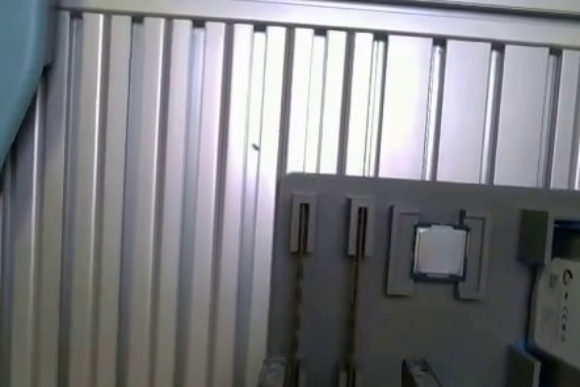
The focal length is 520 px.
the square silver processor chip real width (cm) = 3.3
